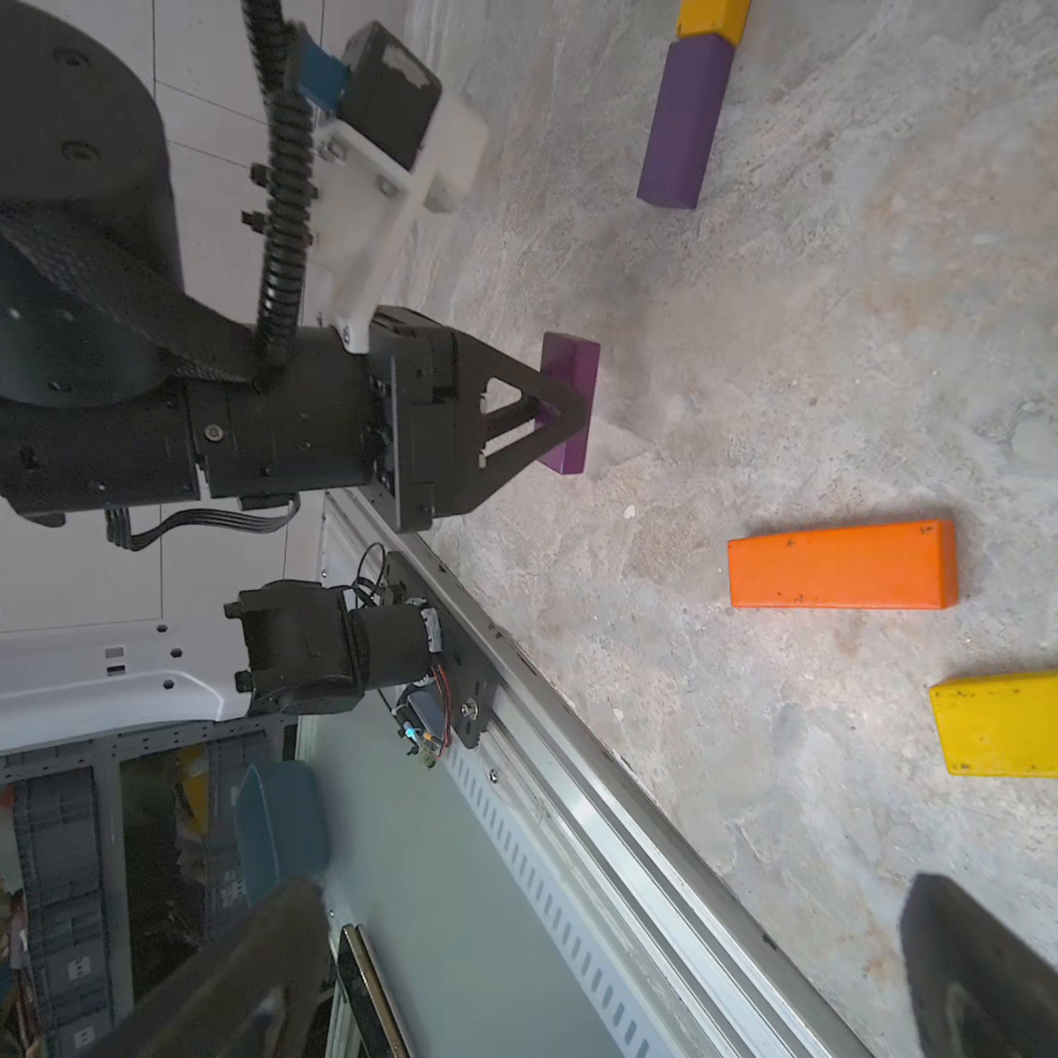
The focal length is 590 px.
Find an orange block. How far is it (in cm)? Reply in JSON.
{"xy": [871, 567], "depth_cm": 22.3}
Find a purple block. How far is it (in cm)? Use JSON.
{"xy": [701, 56], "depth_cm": 26.7}
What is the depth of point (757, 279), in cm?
26.9
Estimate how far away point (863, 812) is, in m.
0.246
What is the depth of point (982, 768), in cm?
19.9
